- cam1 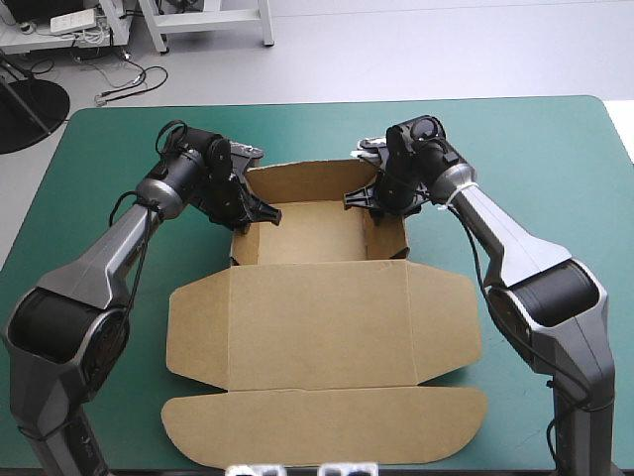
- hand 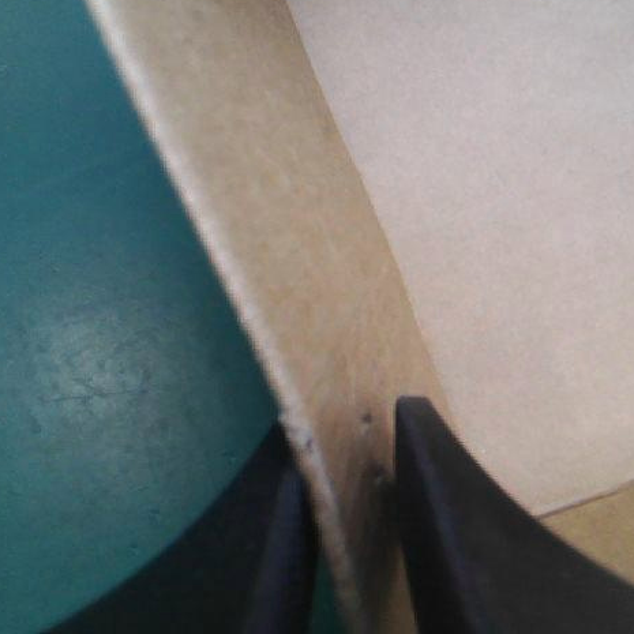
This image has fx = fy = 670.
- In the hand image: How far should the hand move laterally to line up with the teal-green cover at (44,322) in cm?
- left by 8.8 cm
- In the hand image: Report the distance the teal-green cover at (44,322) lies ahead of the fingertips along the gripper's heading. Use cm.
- 7.6 cm
